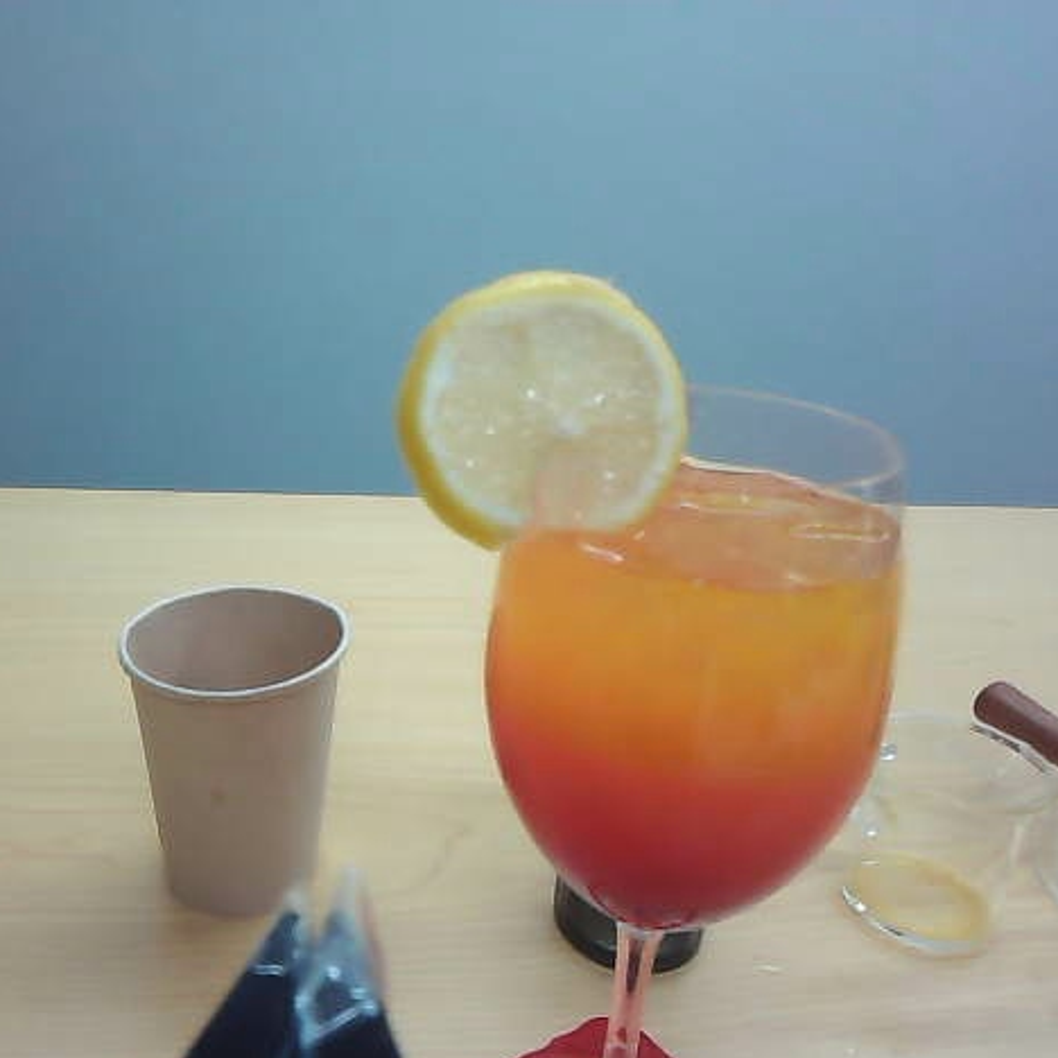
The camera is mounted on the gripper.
Where the lemon slice seen at (539, 371) currently is, that's where the beige paper cup seen at (233, 665) should go; what's the move in the camera's left/right, up/down and forward/back directions?
(a) left by 8.7cm, down by 7.4cm and back by 18.7cm
(b) right by 8.7cm, up by 7.4cm and back by 18.7cm
(c) left by 8.7cm, up by 7.4cm and back by 18.7cm
(d) right by 8.7cm, down by 7.4cm and back by 18.7cm
b
Is the beige paper cup narrow enough for gripper fingers that max out at 4cm?
(a) No
(b) Yes
a
